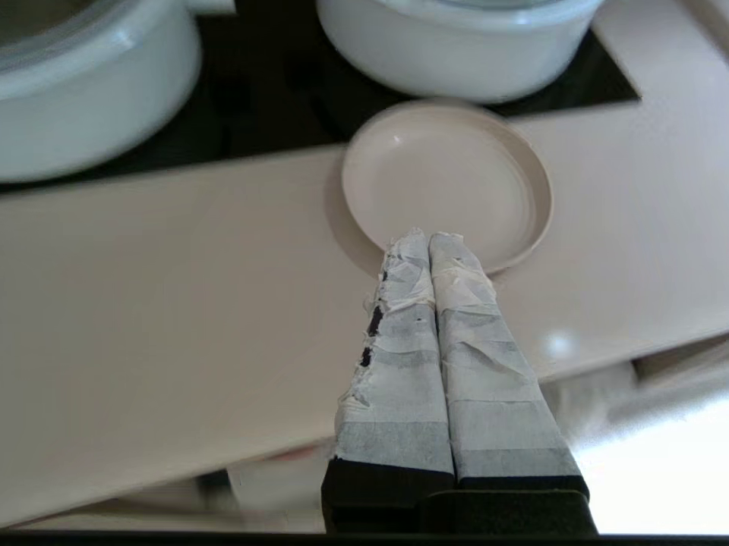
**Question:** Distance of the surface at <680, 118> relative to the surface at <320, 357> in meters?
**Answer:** ~0.500 m

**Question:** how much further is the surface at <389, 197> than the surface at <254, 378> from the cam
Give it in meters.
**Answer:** ~0.087 m

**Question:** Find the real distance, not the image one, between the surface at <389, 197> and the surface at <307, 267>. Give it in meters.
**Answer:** ~0.108 m

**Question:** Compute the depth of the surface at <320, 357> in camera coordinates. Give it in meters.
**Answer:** ~0.402 m

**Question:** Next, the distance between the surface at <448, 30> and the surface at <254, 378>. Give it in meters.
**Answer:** ~0.355 m

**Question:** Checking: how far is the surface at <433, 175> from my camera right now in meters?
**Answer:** ~0.493 m

